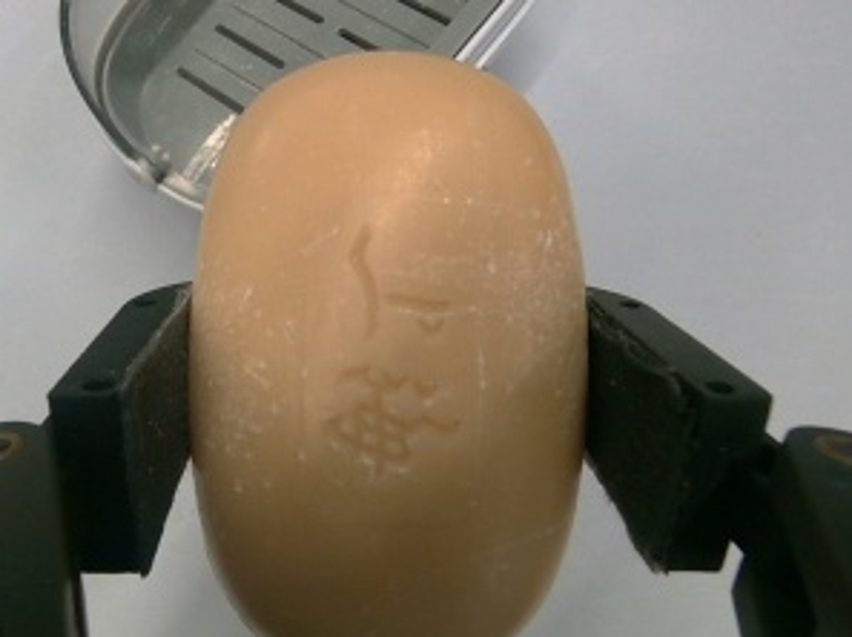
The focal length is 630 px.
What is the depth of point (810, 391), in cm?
19.2
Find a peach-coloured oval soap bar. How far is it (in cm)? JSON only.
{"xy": [388, 317], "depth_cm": 7.3}
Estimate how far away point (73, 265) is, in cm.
19.2
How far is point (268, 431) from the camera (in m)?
0.077
